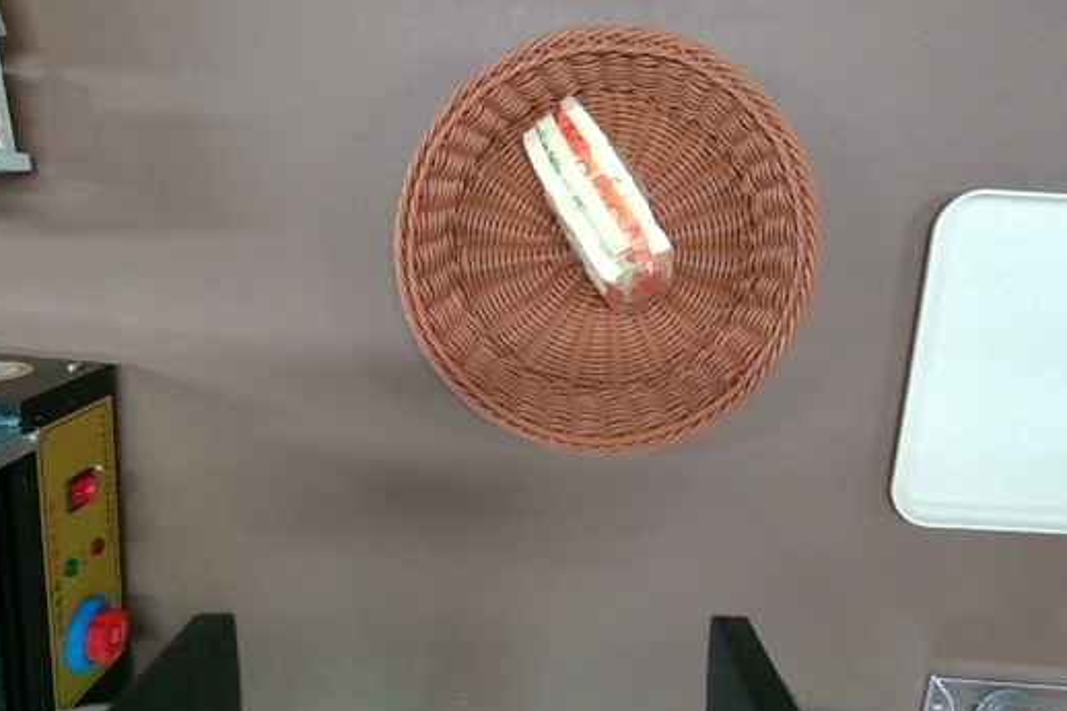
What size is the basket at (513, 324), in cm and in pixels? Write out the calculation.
Physical span: about 29.2 cm
Edges: (607, 27), (607, 452)
Apparent span = 452 - 27 = 425 px
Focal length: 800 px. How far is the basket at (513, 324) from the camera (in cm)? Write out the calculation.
Depth = focal length * physical span / apparent span = 800 * 29.2 / 425 = 55.0 cm
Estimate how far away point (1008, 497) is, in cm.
64.2
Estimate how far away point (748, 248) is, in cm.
58.8
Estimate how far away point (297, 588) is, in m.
0.68
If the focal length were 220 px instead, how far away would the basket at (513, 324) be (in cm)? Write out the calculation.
Depth = focal length * physical span / apparent span = 220 * 29.2 / 425 = 15.1 cm
